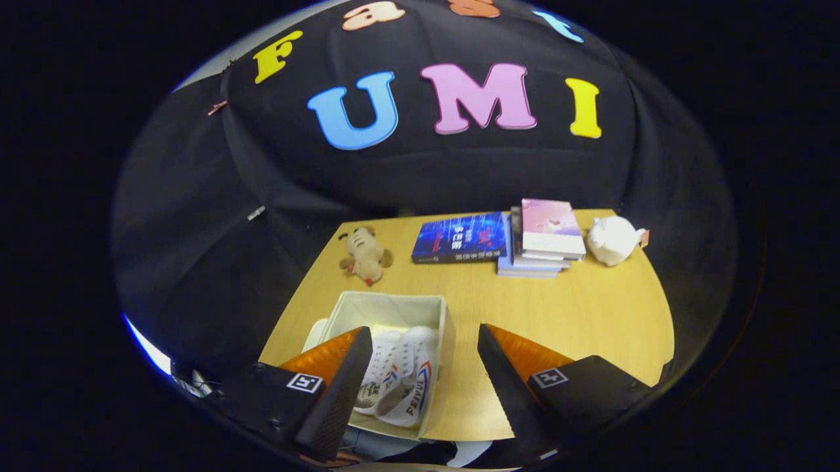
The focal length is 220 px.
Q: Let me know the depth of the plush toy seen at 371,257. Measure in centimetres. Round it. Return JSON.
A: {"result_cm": 62}
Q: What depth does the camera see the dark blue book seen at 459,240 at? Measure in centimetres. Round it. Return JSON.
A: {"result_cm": 60}
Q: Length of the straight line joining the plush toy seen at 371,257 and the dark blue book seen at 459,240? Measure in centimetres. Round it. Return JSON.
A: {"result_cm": 26}
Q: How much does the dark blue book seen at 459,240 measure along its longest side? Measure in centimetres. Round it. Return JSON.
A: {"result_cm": 26}
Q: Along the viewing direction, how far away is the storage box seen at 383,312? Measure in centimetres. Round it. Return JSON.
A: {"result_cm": 41}
